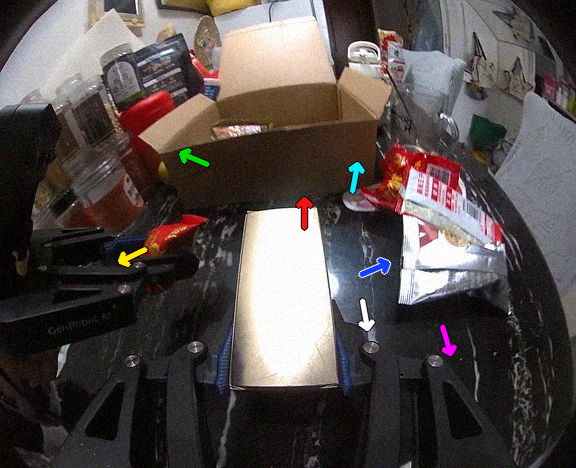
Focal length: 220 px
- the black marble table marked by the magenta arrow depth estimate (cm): 11
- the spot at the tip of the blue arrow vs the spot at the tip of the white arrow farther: spot at the tip of the blue arrow
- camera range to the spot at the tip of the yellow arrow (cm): 13
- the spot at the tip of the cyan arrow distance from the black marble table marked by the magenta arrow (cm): 19
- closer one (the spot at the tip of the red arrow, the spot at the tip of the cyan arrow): spot at the tip of the cyan arrow
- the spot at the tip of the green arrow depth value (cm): 20
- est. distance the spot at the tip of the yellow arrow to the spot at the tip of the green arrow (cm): 13
